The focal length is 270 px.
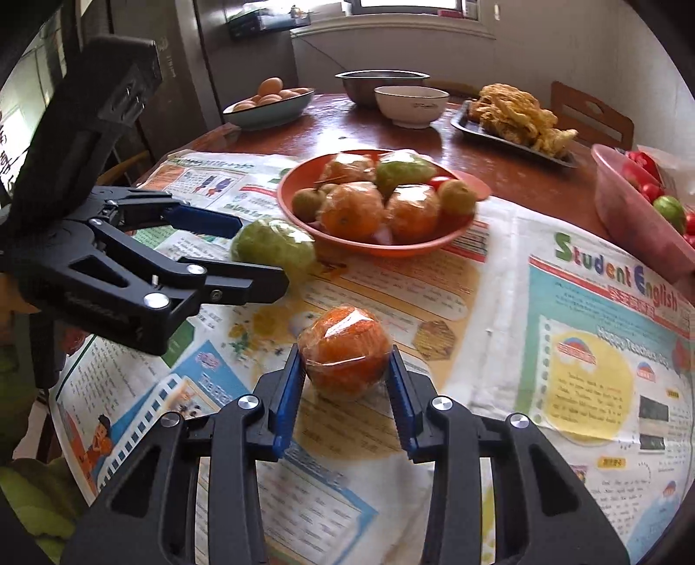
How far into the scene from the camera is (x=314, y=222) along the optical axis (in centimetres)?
18.4

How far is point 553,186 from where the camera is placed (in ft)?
0.762

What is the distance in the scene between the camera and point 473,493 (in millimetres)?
40

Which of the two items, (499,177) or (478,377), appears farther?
(499,177)

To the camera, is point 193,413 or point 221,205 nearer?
point 193,413

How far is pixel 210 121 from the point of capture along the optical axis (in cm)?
67.9

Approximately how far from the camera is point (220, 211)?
0.235 meters

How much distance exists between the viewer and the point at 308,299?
0.160 metres

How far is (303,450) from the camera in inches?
4.17

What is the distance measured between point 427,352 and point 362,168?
149 millimetres

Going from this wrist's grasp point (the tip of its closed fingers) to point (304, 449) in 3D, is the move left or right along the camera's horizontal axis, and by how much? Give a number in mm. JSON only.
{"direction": "left", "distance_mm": 20}

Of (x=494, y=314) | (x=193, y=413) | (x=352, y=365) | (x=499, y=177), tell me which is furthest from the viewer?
(x=499, y=177)

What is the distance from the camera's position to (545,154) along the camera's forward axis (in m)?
0.261

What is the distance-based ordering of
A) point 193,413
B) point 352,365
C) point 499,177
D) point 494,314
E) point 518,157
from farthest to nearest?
point 518,157 > point 499,177 > point 494,314 > point 193,413 > point 352,365

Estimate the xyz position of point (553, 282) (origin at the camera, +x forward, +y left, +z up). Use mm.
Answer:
(148, -149, 3)

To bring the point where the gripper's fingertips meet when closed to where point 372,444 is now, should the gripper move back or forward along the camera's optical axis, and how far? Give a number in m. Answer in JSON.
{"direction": "back", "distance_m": 0.024}

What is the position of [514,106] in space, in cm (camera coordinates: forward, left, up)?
(26.5, -25.3, 26.7)

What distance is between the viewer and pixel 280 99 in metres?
0.408

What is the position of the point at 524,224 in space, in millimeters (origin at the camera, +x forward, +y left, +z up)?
(184, -152, 52)

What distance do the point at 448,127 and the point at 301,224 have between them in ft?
1.135

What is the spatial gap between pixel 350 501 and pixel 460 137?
1.396 feet

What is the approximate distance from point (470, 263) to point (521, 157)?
260 millimetres

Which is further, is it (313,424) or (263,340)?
(263,340)

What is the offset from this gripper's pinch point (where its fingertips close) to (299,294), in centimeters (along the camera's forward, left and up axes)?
(3.4, 2.9, 3.2)

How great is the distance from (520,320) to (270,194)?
0.233 meters

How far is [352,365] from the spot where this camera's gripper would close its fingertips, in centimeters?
3.2

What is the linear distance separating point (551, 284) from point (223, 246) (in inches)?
10.02
